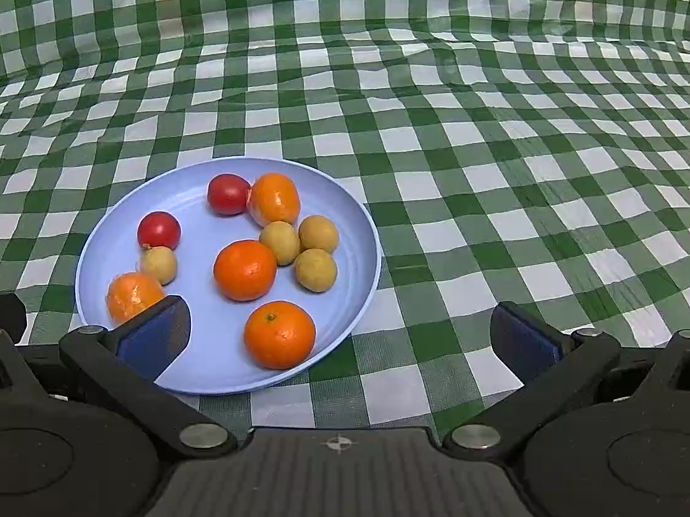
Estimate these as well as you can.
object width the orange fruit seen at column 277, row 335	3.7 centimetres
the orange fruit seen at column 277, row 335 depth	23.1 centimetres
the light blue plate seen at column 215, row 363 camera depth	24.8 centimetres
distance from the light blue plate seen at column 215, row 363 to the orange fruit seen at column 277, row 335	5.0 centimetres
